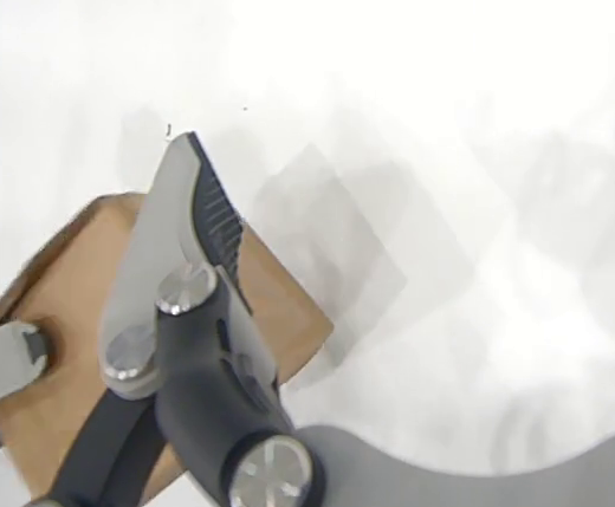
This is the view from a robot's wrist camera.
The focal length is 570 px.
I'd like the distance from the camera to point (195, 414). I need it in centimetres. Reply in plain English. 7.9 cm from the camera.
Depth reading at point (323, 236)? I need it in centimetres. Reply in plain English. About 28.3 cm from the camera.
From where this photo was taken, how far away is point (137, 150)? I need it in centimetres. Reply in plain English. Roughly 40.0 cm.
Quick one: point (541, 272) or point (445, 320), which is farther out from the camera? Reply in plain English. Point (445, 320) is further.
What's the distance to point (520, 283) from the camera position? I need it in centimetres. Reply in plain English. Roughly 20.7 cm from the viewpoint.
